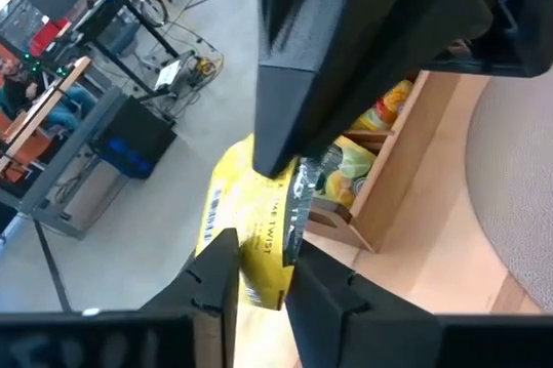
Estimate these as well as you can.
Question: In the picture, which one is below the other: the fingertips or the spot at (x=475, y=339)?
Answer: the spot at (x=475, y=339)

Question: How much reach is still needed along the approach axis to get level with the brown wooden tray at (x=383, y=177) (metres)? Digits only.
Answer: 0.141

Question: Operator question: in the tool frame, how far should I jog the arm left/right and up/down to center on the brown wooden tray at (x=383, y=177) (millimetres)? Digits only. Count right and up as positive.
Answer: (+103, -24)

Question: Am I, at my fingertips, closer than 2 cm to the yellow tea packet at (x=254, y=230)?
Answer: yes

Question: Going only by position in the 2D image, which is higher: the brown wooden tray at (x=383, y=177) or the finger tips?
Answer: the brown wooden tray at (x=383, y=177)

